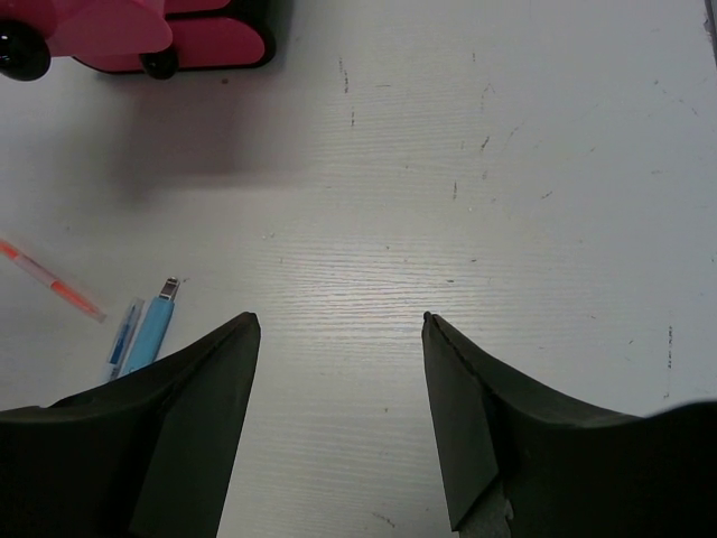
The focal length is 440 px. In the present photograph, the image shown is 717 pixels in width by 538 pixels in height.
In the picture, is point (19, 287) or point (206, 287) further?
point (19, 287)

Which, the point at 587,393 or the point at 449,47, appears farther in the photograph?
the point at 449,47

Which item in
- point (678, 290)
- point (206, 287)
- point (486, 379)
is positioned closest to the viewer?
point (486, 379)

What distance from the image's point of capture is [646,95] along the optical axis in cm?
32.0

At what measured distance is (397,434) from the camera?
0.288m

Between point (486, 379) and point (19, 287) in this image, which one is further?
point (19, 287)

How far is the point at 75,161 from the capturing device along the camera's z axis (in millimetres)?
396

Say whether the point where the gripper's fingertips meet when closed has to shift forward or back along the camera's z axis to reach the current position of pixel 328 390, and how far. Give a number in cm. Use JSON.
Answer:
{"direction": "forward", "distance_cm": 15.4}

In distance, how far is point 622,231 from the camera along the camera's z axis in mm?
298

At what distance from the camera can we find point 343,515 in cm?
28.1

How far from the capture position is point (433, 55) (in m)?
0.360

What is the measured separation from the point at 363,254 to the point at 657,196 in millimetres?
208

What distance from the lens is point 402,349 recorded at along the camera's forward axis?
0.302 meters

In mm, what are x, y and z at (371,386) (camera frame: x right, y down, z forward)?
(9, 75, 299)

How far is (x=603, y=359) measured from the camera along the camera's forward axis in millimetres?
279

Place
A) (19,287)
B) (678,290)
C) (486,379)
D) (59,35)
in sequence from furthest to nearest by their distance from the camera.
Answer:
(19,287) → (678,290) → (59,35) → (486,379)

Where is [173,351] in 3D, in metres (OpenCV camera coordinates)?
(-0.141, 0.057, 0.331)

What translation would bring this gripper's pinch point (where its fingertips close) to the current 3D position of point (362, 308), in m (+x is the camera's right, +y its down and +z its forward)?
(0.009, 0.007, 0.165)

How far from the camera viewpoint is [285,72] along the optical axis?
0.380 metres

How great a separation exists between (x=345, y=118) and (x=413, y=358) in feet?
0.656

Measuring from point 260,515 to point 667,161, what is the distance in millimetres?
370

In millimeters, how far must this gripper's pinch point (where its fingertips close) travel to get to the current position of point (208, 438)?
60

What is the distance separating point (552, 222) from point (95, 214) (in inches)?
14.60

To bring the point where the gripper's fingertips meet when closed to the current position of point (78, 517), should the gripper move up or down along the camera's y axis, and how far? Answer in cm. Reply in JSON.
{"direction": "down", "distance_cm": 1.7}

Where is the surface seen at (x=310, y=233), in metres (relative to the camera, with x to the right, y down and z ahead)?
(-0.037, -0.032, 0.337)

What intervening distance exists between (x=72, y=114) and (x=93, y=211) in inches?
4.31

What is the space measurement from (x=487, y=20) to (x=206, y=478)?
15.42 inches
